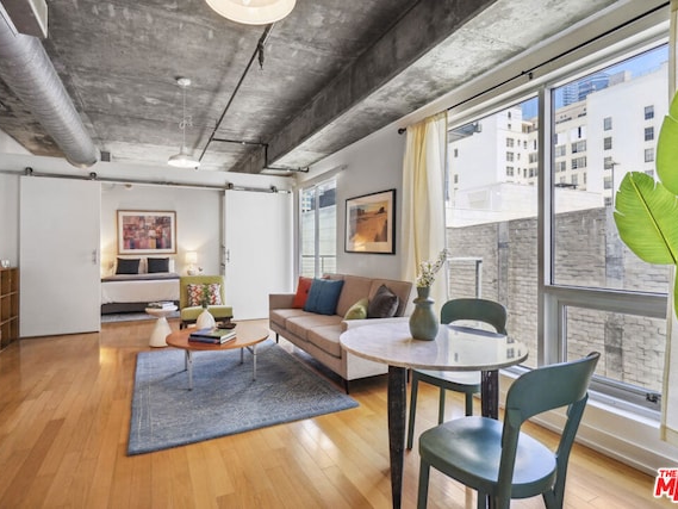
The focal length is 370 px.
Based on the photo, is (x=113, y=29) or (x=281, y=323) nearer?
(x=113, y=29)

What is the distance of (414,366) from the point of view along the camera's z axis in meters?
1.46

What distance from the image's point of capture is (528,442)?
1.45m

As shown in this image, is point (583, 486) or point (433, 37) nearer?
point (583, 486)

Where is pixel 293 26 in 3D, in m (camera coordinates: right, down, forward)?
(-0.35, -1.73, 2.80)

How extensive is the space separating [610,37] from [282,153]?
3896 millimetres

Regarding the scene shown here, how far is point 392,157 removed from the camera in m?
4.24

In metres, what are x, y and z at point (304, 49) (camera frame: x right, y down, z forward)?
(-0.30, -1.74, 3.13)

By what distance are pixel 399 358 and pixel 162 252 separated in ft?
24.9

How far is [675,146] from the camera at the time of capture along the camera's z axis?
1.15 metres

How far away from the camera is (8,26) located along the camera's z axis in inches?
86.4

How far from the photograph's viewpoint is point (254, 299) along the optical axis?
257 inches

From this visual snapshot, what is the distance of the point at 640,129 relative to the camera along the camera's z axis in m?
2.27

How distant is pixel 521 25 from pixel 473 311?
1805 millimetres

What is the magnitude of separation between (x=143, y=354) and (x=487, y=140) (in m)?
4.27

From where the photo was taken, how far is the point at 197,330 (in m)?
3.47

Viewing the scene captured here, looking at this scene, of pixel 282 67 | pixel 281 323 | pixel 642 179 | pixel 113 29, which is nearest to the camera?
pixel 642 179

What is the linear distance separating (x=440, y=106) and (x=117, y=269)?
6.93m

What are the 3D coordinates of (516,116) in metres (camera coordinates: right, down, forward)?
(1.45, -1.13, 3.07)

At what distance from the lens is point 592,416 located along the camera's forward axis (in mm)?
2340

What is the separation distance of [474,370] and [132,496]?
176cm

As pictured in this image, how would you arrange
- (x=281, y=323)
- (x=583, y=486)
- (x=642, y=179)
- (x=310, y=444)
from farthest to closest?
(x=281, y=323) → (x=310, y=444) → (x=583, y=486) → (x=642, y=179)

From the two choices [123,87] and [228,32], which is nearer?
[228,32]
